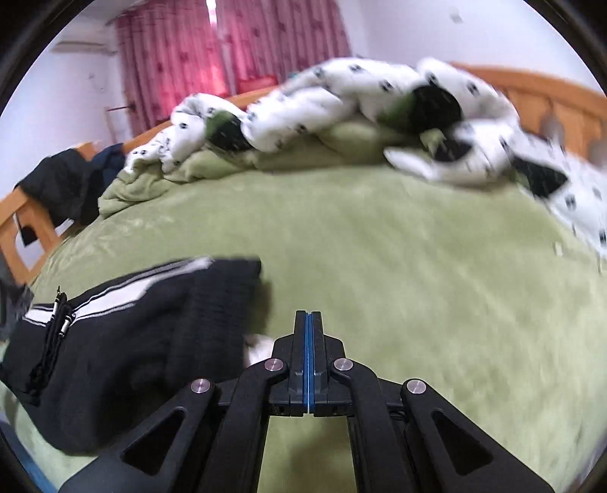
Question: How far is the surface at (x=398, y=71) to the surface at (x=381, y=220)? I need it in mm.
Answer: Roughly 384 mm

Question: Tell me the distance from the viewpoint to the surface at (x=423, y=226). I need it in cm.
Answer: Roughly 30.9 cm

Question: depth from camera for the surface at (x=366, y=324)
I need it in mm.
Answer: Roughly 204 mm

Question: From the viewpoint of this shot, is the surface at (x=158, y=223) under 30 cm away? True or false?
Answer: False

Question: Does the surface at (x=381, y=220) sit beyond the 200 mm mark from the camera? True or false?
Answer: True

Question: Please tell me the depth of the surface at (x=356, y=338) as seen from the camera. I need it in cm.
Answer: Roughly 19.4 cm

